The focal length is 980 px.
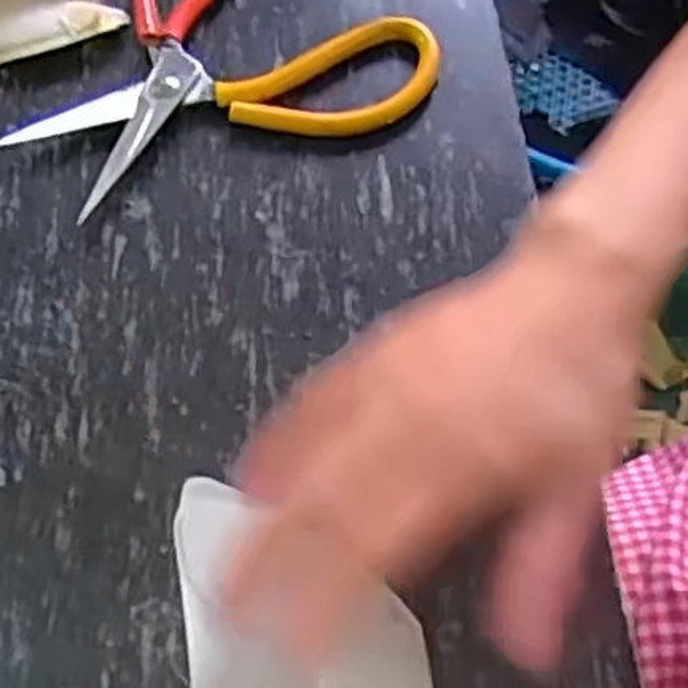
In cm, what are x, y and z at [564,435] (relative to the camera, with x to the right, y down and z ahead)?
(7.0, 2.8, 31.6)

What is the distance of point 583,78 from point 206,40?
0.712 metres

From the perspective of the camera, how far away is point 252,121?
43.0 cm

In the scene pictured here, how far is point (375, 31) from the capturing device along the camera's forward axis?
44.2 cm

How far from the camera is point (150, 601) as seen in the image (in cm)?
35.7

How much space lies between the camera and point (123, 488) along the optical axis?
1.220ft

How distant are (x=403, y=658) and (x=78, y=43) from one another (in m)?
0.300

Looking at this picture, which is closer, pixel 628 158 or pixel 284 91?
pixel 628 158

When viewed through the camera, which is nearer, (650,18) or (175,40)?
(175,40)

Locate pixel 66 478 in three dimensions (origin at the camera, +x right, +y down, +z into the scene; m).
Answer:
(-0.104, 0.049, 0.374)

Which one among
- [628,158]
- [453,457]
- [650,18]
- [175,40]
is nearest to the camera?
[453,457]

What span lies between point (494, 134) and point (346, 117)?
0.067 meters

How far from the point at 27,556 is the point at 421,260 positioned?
7.40 inches

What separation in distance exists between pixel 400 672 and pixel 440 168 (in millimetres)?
204

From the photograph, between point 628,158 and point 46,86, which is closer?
point 628,158

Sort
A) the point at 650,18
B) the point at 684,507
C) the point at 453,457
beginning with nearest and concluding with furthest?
the point at 453,457, the point at 684,507, the point at 650,18

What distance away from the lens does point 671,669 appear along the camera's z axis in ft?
1.506

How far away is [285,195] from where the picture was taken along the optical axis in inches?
16.55

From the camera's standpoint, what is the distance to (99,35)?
1.455 feet

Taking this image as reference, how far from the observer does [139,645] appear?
1.153 ft

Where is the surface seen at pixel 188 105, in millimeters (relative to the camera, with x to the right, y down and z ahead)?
(-70, -107, 433)

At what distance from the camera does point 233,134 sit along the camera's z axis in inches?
17.01

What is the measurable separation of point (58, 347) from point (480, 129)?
0.204 meters
